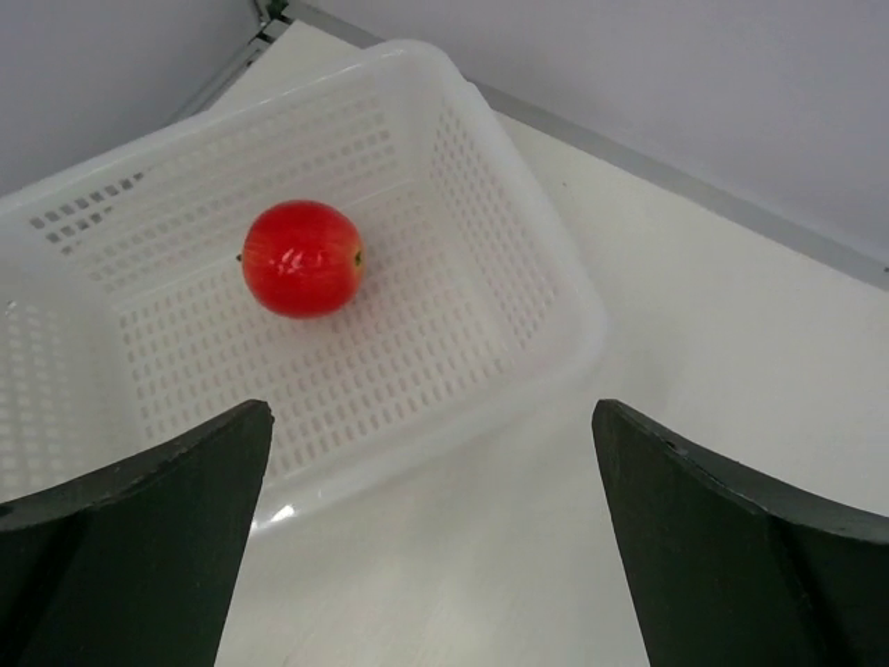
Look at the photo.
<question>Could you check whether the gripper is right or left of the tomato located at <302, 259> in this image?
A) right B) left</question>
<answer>A)</answer>
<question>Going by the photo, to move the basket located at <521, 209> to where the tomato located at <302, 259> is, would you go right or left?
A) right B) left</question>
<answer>B)</answer>
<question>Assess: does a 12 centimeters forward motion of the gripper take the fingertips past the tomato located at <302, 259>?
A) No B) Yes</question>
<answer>A)</answer>
